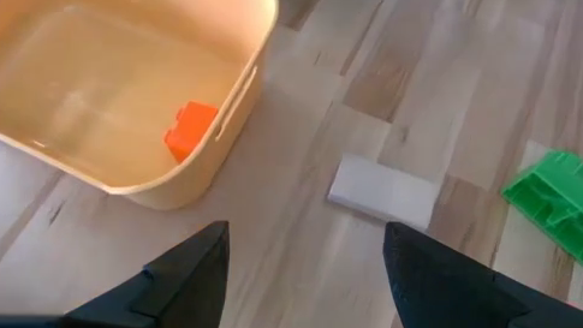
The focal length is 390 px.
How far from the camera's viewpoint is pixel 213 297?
0.282 feet

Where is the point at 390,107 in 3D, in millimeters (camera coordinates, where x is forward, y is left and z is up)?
(275, -68, 39)

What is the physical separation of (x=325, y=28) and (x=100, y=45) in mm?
168

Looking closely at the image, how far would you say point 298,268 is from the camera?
0.228 metres

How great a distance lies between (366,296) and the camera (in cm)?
22.3

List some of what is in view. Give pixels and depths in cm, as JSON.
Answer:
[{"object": "green block", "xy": [572, 206], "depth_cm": 22.0}, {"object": "tan block", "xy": [382, 190], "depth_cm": 23.5}]

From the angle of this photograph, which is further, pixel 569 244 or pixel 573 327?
pixel 569 244

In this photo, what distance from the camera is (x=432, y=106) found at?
27.7cm

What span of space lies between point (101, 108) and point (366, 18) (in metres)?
0.207

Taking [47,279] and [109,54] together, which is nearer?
[47,279]

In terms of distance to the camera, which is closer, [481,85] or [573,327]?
[573,327]

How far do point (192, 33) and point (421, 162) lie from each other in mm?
181

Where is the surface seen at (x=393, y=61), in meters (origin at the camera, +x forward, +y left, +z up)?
(0.291, -0.075, 0.075)

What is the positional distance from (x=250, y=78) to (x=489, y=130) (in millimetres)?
170

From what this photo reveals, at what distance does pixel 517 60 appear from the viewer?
0.296m

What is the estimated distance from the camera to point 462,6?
315mm

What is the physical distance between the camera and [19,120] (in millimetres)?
255

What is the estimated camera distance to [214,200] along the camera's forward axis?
24.2cm
